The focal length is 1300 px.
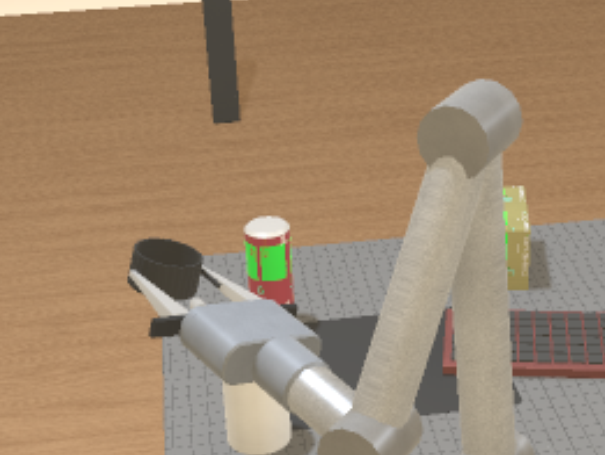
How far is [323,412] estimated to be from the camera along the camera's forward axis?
0.89 metres

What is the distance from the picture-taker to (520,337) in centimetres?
147.3

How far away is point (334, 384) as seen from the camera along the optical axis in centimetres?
89.9

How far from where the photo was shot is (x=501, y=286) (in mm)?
898

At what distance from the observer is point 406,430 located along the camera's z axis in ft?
2.84

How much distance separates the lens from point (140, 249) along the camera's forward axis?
3.527ft

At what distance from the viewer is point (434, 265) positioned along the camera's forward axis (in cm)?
85.1

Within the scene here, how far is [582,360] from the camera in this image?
1421mm

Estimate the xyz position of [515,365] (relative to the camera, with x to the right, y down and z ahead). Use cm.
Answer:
(23.8, 15.3, 142.5)
